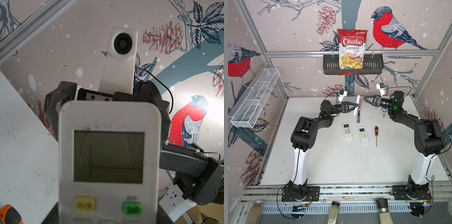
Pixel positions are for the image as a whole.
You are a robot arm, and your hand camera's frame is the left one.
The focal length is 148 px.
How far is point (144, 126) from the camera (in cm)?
7.7
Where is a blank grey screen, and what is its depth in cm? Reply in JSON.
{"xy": [108, 154], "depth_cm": 7.8}
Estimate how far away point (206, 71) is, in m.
0.649
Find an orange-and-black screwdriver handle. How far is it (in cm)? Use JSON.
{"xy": [11, 220], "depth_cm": 26.3}
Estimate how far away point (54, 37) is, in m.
0.585
